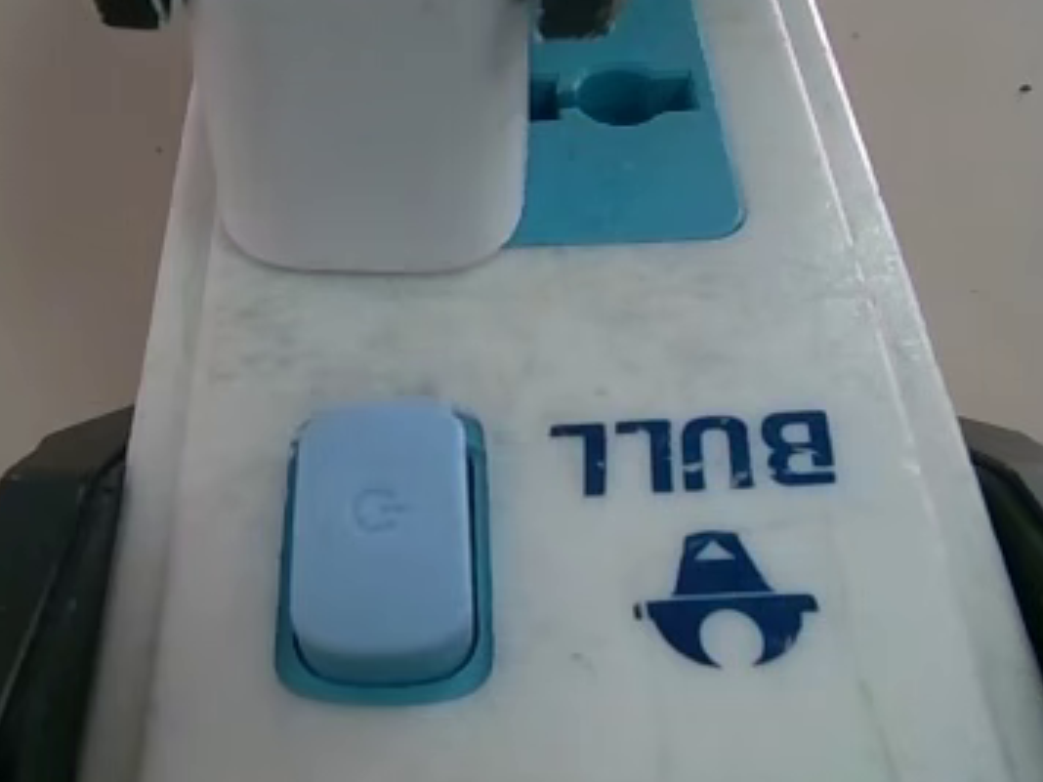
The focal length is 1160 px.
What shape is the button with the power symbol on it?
It's a rectangle with rounded corners.
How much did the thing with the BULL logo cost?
I can't tell from the photo
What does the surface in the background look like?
Plain and pale beige, with a few specks
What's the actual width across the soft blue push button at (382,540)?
It measures about 1.3 cm.
